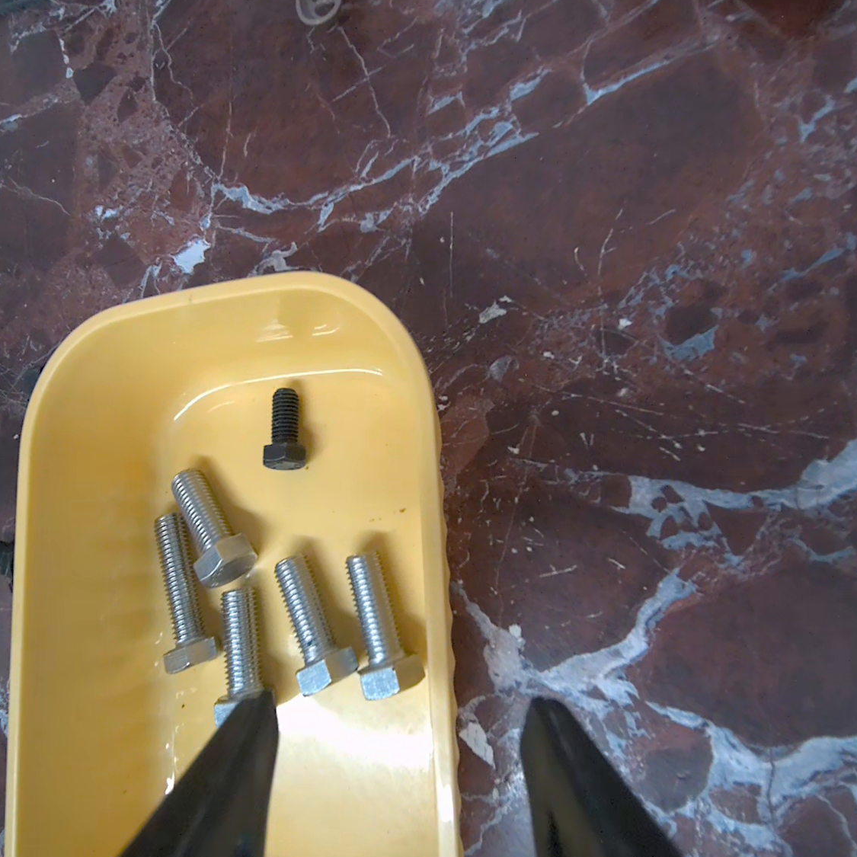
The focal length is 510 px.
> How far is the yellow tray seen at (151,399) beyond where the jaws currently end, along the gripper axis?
15.5 cm or so.
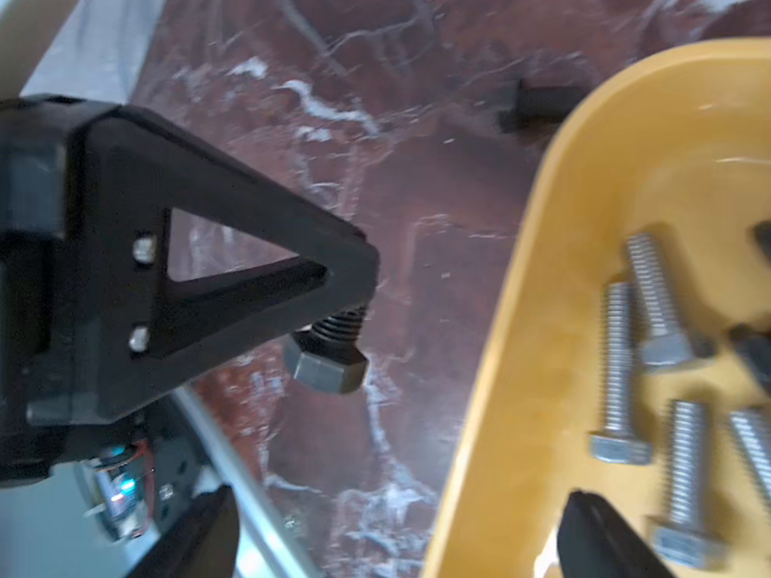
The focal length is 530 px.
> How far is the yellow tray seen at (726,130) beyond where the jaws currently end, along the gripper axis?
12.7 cm or so.
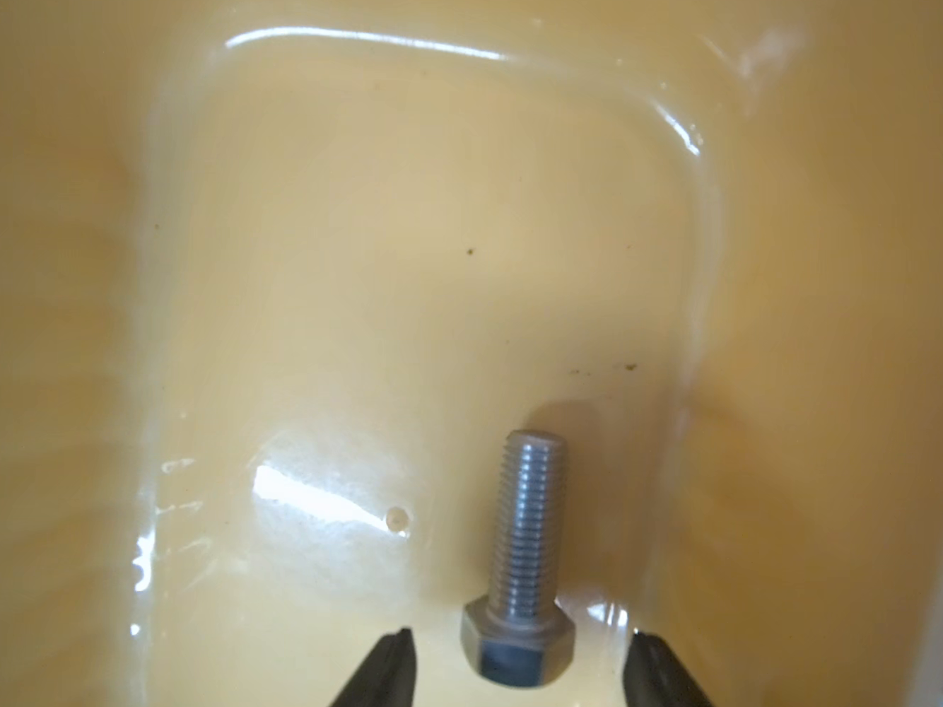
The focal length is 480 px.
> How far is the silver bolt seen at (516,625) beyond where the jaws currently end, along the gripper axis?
0.9 cm or so.
